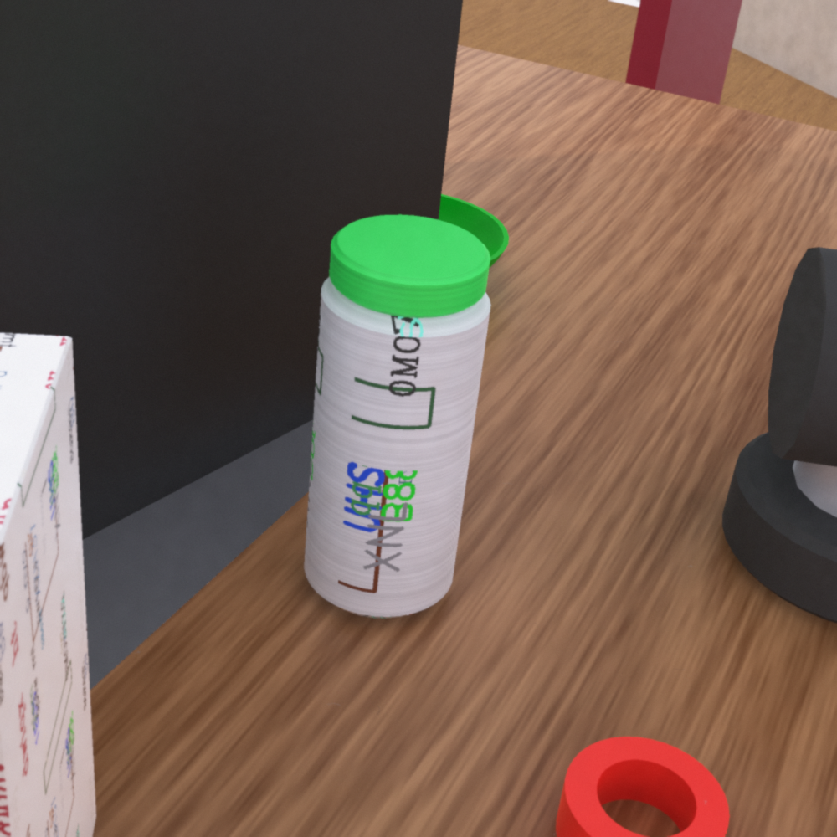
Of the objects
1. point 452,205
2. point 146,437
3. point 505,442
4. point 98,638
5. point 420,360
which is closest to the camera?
point 420,360

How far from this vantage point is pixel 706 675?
1.620 feet

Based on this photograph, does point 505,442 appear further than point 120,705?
Yes

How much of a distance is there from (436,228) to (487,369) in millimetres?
226

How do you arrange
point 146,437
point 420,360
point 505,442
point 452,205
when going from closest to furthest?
point 420,360 → point 146,437 → point 505,442 → point 452,205

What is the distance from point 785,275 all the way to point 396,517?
443mm

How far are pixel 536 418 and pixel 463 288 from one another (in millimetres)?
220

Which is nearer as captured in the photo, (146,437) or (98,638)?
(98,638)

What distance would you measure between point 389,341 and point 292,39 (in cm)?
14.8

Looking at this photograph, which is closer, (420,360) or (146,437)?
(420,360)

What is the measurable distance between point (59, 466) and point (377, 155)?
0.306 m

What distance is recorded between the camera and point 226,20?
0.475 m

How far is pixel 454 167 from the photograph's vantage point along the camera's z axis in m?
0.927

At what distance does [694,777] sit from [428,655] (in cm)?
11.2

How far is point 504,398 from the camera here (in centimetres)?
65.6

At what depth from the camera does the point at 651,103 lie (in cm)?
110.2

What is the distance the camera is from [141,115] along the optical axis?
462mm

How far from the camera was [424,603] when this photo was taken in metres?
0.500

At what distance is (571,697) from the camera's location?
0.477 meters

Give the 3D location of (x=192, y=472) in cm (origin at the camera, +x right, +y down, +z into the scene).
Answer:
(-9.9, 2.4, 56.6)

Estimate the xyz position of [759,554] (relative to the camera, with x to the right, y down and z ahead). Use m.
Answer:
(0.141, 0.056, 0.538)

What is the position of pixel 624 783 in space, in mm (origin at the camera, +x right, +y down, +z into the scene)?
(69, 122, 433)

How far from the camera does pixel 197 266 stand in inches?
20.30
